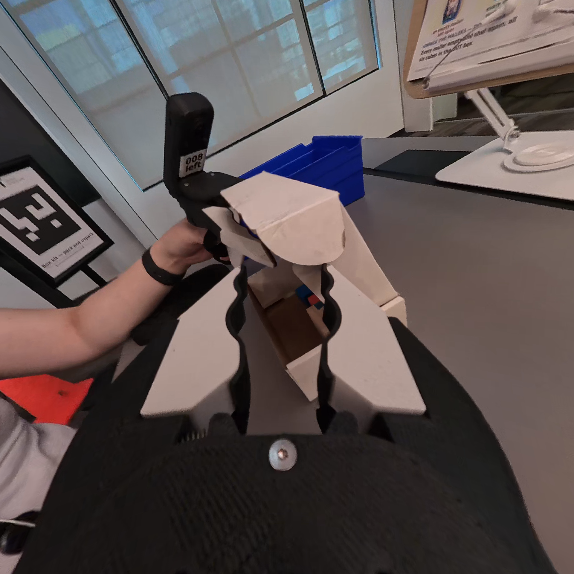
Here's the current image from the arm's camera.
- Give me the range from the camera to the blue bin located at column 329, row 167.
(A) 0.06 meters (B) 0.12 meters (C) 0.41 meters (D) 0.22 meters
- (C)
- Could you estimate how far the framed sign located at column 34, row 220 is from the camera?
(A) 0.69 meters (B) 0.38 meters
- (A)
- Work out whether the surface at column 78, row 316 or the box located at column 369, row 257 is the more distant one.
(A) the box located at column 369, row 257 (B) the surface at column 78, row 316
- (B)
